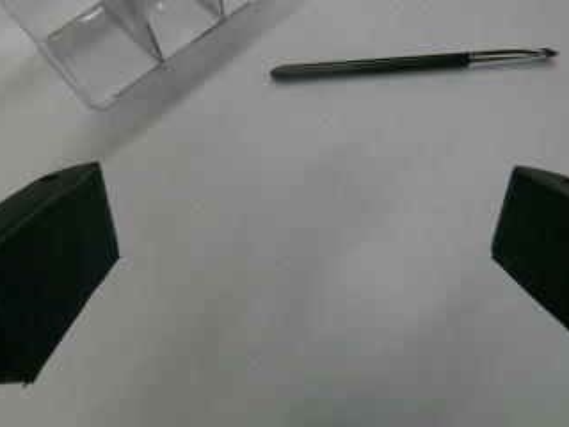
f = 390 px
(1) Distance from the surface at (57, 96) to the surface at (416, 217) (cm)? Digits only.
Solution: 19.0
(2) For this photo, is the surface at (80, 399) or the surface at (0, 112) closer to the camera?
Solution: surface at (80, 399)
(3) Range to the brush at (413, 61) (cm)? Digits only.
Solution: 20.2
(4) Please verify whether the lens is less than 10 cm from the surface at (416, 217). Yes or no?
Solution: No.
